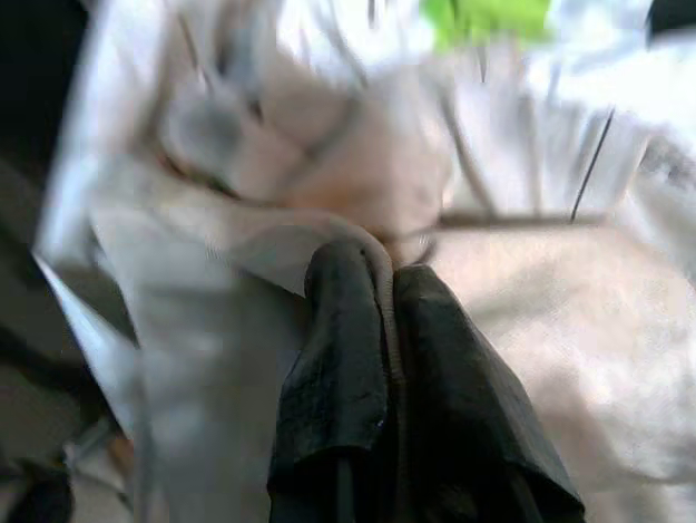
depth of the spot at pixel (307, 260)
Answer in millimeters. 106 millimetres
I want to know how far the spot at pixel (174, 215) is from the camera. Answer in millimeters. 117 millimetres
Depth of the spot at pixel (272, 267) from the viewer in millimeters? 109 millimetres
What's the camera depth reading for the spot at pixel (499, 374) in millimeters? 66 millimetres
farther from camera: the spot at pixel (327, 303) or the spot at pixel (487, 215)? the spot at pixel (487, 215)
Estimate the distance between the camera and the spot at pixel (183, 356). Answer in millimeters. 112 millimetres
